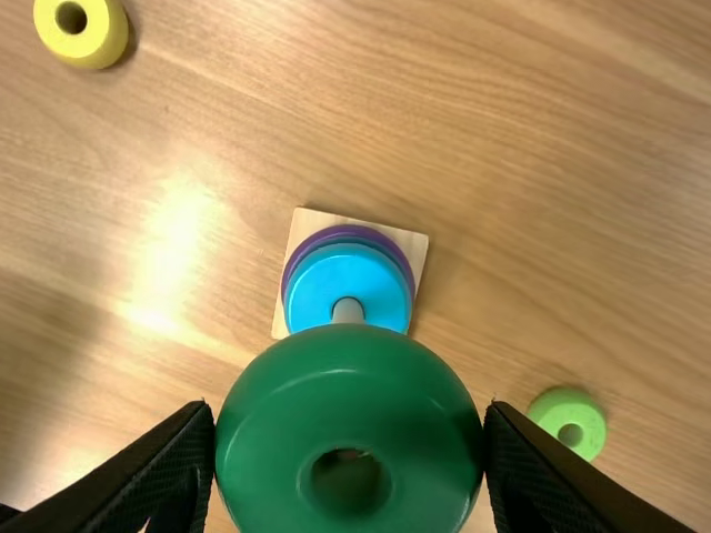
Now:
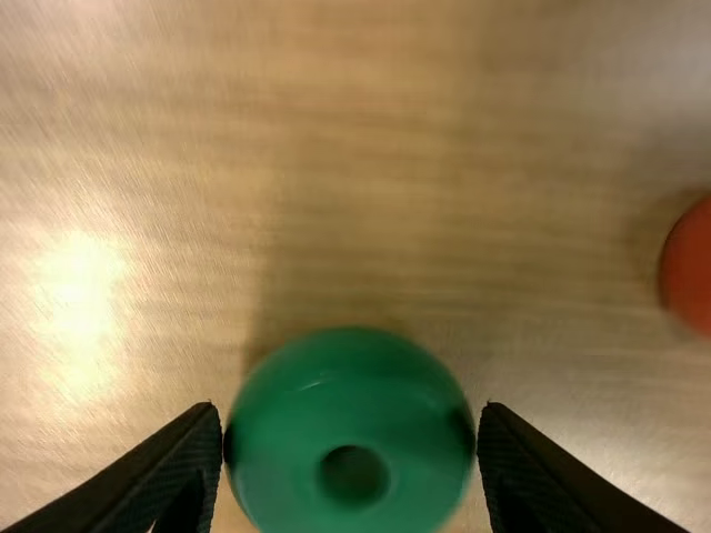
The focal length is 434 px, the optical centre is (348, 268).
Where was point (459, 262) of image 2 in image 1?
[697, 230]
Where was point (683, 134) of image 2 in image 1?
out of view
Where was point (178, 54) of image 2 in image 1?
[634, 130]
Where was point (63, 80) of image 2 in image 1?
[596, 128]
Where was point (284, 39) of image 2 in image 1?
[670, 135]
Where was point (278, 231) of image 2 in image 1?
[639, 198]
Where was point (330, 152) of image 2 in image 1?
[668, 176]
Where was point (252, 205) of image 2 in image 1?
[635, 187]
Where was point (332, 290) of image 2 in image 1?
[648, 226]
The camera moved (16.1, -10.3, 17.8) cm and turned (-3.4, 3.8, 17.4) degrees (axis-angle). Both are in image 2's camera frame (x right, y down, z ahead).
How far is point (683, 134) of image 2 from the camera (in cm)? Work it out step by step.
In image 1: out of view, so can't triangulate
Depth by eye ≈ 10.8 cm
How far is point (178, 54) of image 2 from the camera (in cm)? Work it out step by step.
In image 1: (634, 130)
Lens distortion: small
With the camera's turn undone = (634, 130) rotated by (3.4, -3.8, -17.4) degrees = (545, 32)
Disparity in x = 545 − 178 = 367 px
Pixels from centre = 545 − 348 = 197 px
Depth = (focal length × move right − pixels from centre × move ahead) ÷ disparity = (434 × 16.1 − 197 × 17.8) ÷ 367 = (6987.4 − 3506.6) ÷ 367 = 3480.8 ÷ 367 = 9.5 cm
